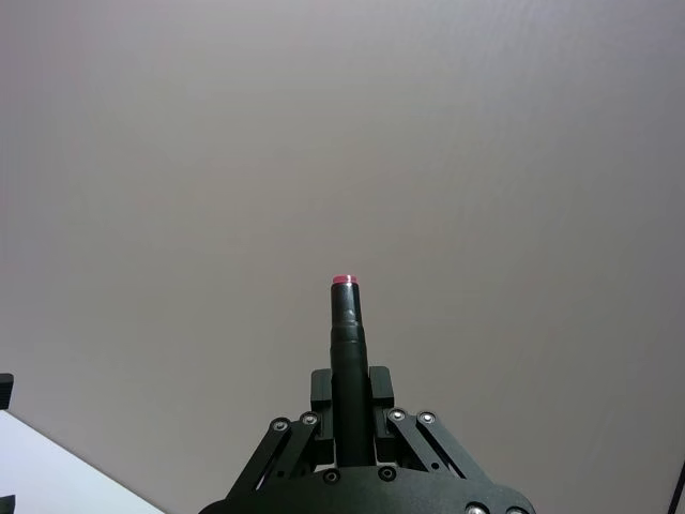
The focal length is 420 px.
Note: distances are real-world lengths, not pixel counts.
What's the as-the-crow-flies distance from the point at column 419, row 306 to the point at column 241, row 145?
23 centimetres
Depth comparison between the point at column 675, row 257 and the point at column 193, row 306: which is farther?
The point at column 193, row 306
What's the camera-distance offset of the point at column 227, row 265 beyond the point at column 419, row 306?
6 centimetres
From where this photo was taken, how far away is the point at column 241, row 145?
41 centimetres
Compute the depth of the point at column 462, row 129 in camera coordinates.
34 centimetres
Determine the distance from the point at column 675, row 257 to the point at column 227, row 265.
36 centimetres
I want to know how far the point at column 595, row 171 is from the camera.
31 centimetres
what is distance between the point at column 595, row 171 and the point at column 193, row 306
37 centimetres
